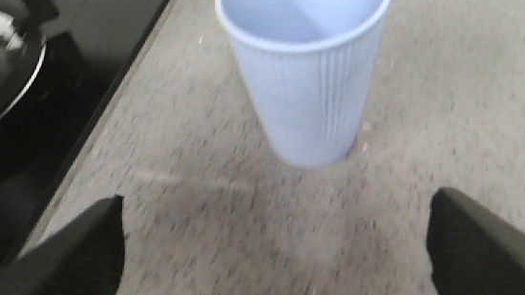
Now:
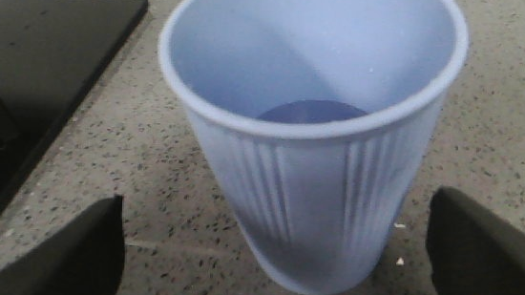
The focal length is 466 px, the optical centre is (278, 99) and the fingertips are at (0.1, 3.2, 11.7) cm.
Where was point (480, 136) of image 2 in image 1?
[429, 69]
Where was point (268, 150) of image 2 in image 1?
[278, 61]
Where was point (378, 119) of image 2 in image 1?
[335, 42]
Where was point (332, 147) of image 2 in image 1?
[311, 58]
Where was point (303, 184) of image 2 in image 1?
[297, 81]
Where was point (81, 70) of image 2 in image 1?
[139, 22]
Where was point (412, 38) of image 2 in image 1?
out of view
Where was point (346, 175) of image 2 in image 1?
[321, 75]
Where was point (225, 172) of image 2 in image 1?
[253, 77]
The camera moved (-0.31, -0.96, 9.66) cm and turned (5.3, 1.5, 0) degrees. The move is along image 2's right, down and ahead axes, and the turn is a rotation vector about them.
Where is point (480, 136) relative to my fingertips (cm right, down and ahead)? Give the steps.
Match in image 1: (429, 69)
Lens distortion: small
Corrected for the turn = (429, 69) rotated by (-5.3, -1.5, 0) degrees = (415, 112)
Parallax in x = 415 - 480 = -65 px
Pixels from centre = 415 - 278 = 137 px
Depth = (focal length × move right - pixels from centre × move ahead) / parallax = (466 × (-0.31) - 137 × 9.66) / (-65) = (-144.46 - 1323.42) / (-65) = -1467.88 / (-65) = 22.6 cm
Right of the camera = (x - centre x) × depth / focal length = (480 - 278) × 22.6 / 466 = 9.8 cm
Down from the camera = (y - centre y) × depth / focal length = (136 - 99) × 22.6 / 466 = 1.8 cm
Offset = (right, down, depth) - fingertips = (9.8, 1.8, 22.6) - (0.1, 3.2, 11.7) = (9.7, -1.4, 10.9) cm
Between the fingers? no
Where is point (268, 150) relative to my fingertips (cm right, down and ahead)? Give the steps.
Match in image 1: (278, 61)
Lens distortion: small
Corrected for the turn = (278, 61) rotated by (-5.3, -1.5, 0) degrees = (266, 104)
Parallax in y = 104 - 150 = -46 px
Pixels from centre = 104 - 99 = 5 px
Depth = (focal length × move down - pixels from centre × move ahead) / parallax = (466 × (-0.96) - 5 × 9.66) / (-46) = (-447.36 - 48.3) / (-46) = -495.66 / (-46) = 10.8 cm
Right of the camera = (x - centre x) × depth / focal length = (268 - 278) × 10.8 / 466 = -0.2 cm
Down from the camera = (y - centre y) × depth / focal length = (150 - 99) × 10.8 / 466 = 1.2 cm
Offset = (right, down, depth) - fingertips = (-0.2, 1.2, 10.8) - (0.1, 3.2, 11.7) = (-0.3, -2.0, -0.9) cm
Between the fingers? no
